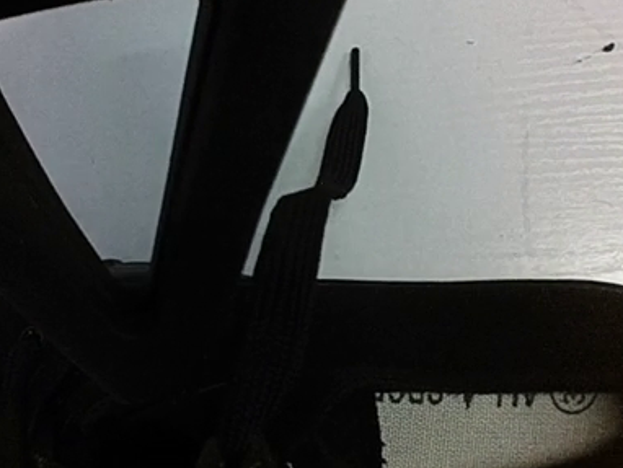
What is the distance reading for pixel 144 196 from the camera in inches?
7.46

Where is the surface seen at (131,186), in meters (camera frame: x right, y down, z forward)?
(-0.065, -0.016, 0.192)

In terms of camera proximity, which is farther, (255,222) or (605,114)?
(605,114)

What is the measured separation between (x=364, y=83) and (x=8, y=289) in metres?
0.141

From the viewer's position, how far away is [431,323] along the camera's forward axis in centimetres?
12.6

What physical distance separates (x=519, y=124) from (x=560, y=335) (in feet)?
0.246

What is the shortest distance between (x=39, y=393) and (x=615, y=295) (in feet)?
0.485

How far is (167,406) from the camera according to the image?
12.5 cm

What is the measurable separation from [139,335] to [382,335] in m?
0.067

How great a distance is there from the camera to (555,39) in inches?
6.58

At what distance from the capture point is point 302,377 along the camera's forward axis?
12.8 centimetres

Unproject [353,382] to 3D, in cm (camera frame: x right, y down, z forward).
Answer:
(1.0, 3.5, 12.7)

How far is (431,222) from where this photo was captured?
166mm

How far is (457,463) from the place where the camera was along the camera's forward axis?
13.6 centimetres

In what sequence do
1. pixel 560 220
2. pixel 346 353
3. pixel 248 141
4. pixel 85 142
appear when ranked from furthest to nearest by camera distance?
1. pixel 85 142
2. pixel 560 220
3. pixel 346 353
4. pixel 248 141

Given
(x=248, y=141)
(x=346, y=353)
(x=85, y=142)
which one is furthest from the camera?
(x=85, y=142)

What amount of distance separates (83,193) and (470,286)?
142 mm

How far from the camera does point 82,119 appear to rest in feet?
0.665

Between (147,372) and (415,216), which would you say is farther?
(415,216)

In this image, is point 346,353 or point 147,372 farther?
point 346,353

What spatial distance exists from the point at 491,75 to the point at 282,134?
5.20 inches

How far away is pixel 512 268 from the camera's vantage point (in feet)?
0.520

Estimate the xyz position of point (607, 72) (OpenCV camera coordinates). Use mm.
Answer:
(99, -50, 161)
